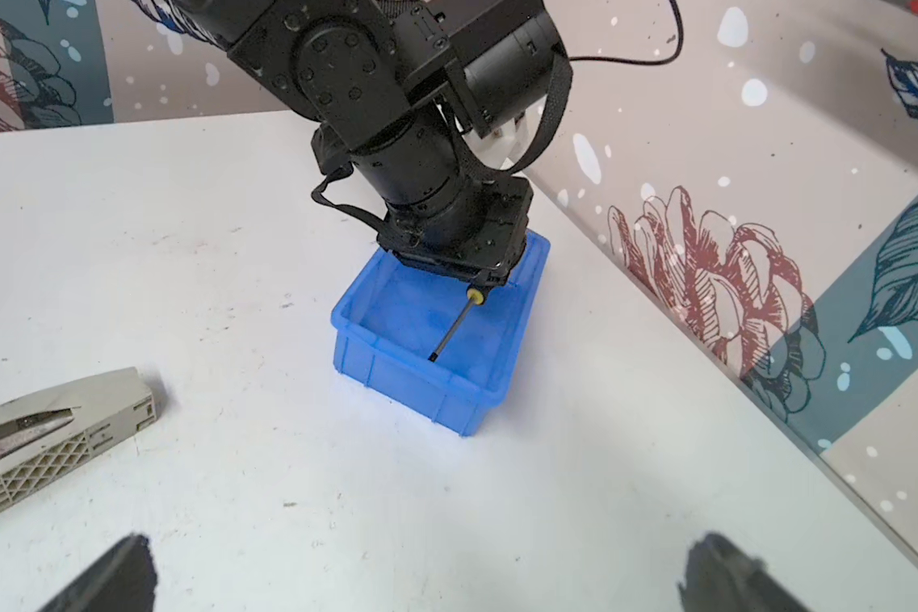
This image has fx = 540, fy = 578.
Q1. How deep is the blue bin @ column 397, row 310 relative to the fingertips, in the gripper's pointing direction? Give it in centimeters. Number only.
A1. 34.5

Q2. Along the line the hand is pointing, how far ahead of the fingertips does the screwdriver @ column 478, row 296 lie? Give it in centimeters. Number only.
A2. 28.2

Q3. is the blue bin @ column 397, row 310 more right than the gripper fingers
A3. No.

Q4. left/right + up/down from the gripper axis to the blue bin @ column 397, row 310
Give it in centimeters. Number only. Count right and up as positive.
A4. [-2.4, -16.6]

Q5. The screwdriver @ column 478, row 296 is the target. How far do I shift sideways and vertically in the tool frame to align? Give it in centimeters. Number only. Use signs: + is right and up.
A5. [3.9, -11.6]

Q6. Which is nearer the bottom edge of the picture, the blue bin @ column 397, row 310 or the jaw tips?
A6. The jaw tips.

